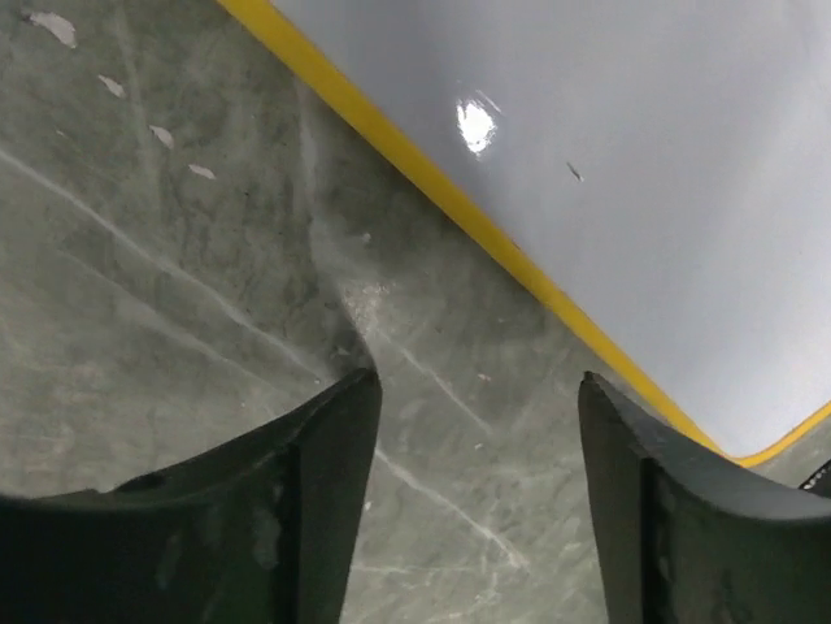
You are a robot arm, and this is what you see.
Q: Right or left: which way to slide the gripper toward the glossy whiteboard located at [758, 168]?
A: right
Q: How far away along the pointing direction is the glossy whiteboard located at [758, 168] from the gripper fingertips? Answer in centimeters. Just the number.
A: 5
